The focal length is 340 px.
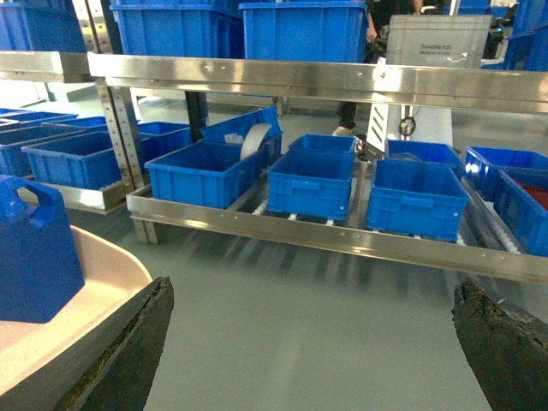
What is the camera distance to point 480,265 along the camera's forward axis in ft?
3.709

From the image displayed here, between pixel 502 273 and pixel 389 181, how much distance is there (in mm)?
615

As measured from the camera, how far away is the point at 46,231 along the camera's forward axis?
0.710 feet

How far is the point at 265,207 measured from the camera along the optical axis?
1.429 metres

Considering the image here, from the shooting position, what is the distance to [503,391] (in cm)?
7.7

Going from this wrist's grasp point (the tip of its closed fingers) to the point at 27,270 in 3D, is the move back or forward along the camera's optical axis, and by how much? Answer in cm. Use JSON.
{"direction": "forward", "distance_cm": 10.7}

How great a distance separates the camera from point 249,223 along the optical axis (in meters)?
1.304

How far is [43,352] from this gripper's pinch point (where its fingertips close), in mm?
199

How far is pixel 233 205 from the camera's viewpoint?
1.366 meters

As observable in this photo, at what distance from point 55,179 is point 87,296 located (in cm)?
151.7

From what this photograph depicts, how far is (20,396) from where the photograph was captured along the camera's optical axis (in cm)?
6.2

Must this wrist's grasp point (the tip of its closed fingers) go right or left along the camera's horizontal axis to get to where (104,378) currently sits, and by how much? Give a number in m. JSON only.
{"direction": "left", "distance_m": 0.044}

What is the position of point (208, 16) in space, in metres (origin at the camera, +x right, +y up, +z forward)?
(-0.217, 0.593, 1.019)

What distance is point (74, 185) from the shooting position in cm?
147.0

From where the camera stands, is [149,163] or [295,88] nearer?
[295,88]

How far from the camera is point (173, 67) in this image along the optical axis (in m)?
1.062

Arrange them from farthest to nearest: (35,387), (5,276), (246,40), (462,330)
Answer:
1. (246,40)
2. (5,276)
3. (462,330)
4. (35,387)

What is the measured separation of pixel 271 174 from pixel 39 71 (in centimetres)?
89.6

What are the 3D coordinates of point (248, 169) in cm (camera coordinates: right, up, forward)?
(-13.9, 19.1, 150.1)

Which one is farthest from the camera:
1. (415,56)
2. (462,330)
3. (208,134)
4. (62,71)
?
(208,134)

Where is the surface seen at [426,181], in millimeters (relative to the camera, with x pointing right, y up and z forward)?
(656, 145, 1525)

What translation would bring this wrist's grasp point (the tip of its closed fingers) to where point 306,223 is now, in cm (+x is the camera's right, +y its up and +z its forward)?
(8.7, -1.2, 114.0)

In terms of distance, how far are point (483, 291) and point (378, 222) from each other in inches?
46.81

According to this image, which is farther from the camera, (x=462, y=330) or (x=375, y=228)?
(x=375, y=228)

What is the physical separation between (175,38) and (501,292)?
1587 millimetres

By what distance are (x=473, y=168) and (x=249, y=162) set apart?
114.4cm
